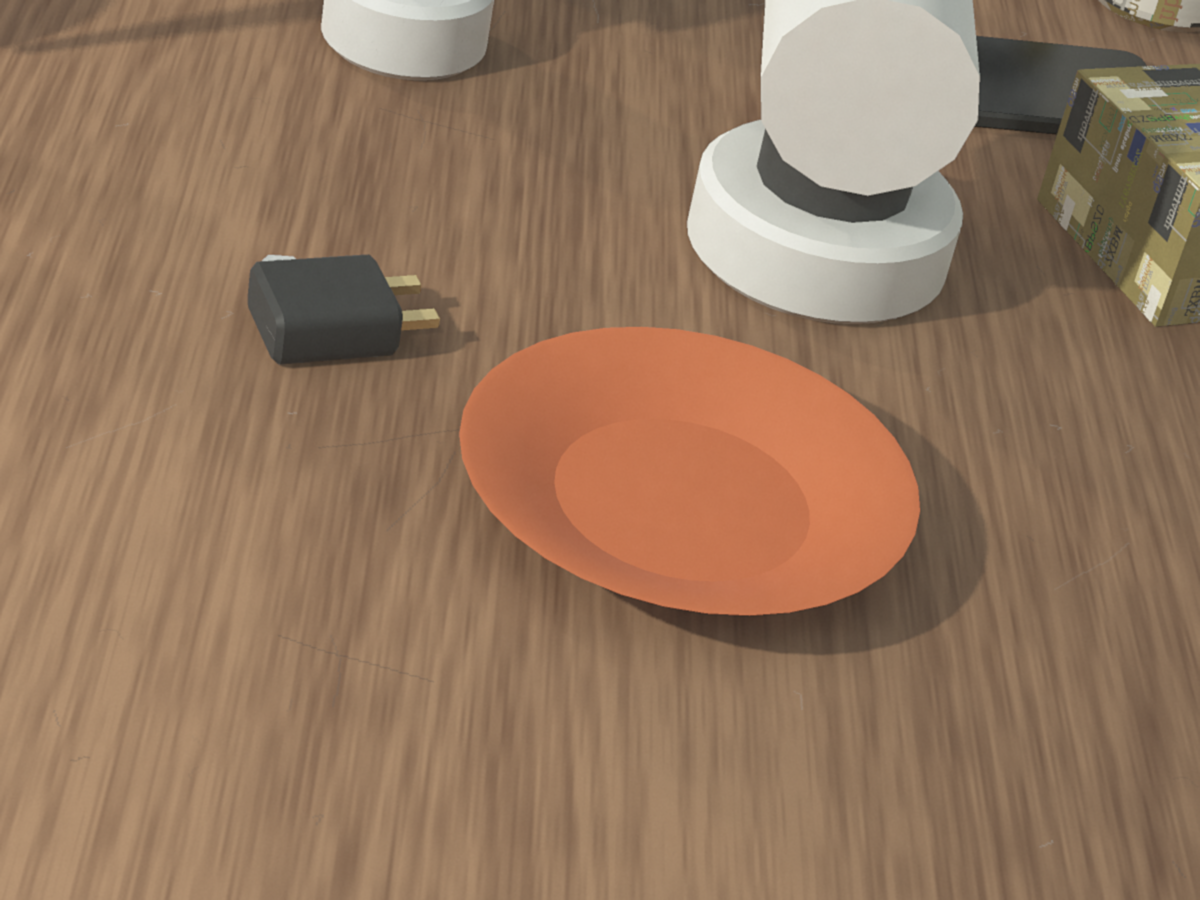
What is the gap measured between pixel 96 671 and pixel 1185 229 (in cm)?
47.2

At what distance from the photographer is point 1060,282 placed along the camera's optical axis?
1.013 metres

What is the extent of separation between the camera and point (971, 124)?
910mm

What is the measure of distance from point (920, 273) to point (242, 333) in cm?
26.2

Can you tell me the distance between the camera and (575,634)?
787 mm

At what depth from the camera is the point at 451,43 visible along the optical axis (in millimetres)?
1050

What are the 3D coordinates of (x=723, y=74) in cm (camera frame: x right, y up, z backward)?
(5.5, 16.9, -111.1)

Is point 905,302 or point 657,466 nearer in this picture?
point 657,466

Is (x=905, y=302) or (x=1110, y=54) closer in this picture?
(x=905, y=302)

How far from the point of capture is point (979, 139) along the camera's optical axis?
110.1 cm

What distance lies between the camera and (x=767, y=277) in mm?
950

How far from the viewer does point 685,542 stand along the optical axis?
0.828 m

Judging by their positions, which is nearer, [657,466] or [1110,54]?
[657,466]

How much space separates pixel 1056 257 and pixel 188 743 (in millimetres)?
468

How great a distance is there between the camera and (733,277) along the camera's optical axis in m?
0.960

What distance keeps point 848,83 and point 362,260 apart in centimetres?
18.9

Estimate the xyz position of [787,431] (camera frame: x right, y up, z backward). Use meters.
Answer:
(0.067, 0.007, -0.880)
